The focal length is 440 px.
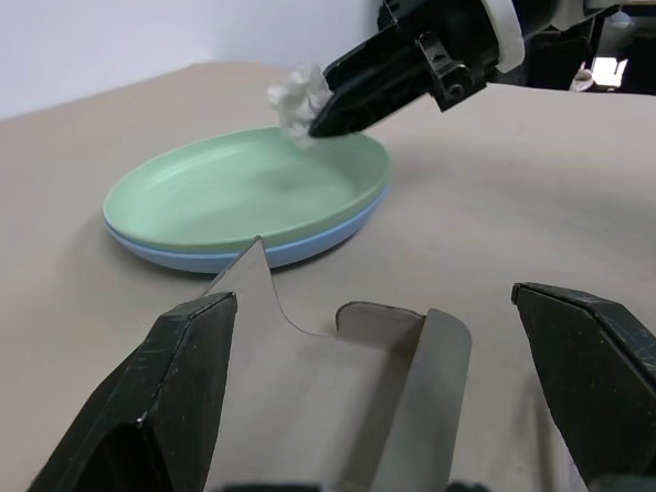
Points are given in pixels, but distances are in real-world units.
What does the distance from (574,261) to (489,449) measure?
0.14 m

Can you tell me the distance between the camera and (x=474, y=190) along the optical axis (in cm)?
31.2

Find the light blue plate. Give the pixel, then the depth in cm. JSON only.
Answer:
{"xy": [298, 250], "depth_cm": 24.3}

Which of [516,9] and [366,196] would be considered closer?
[516,9]

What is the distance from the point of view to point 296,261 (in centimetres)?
24.5

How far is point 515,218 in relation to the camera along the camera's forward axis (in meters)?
0.28

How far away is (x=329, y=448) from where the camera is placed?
0.518 ft

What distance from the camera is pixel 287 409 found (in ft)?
0.56

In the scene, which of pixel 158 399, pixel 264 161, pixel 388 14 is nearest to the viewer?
pixel 158 399

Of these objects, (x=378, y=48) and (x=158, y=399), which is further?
(x=378, y=48)

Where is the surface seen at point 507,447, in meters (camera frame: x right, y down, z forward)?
(0.063, 0.071, 0.151)

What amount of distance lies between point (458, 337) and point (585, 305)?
0.278 ft

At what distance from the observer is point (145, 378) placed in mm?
64

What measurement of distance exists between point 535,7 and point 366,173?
0.14 meters

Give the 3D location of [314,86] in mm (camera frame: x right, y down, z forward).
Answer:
(-8, -89, 246)

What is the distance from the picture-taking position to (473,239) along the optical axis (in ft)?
0.86

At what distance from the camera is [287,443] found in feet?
0.52

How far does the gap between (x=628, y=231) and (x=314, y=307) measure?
0.20 m
